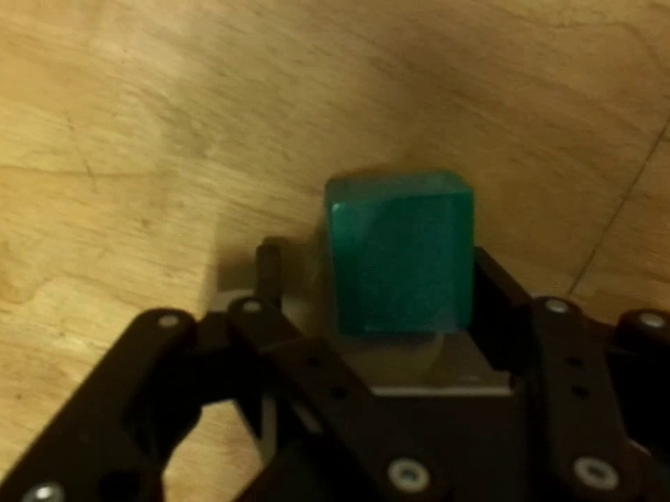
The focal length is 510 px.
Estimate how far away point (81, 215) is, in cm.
17.0
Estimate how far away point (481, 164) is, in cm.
15.3
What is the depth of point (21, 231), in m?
0.173
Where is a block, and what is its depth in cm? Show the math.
Position in the image: (403, 262)
Edge pixels: (329, 260), (474, 250)
Size in pixels = √((474 − 329)² + (260 − 250)²) = 145 px
Real size ≈ 3.9 cm
Depth = focal length × real size / size in pixels = 510 × 3.9 / 145 = 13.7 cm
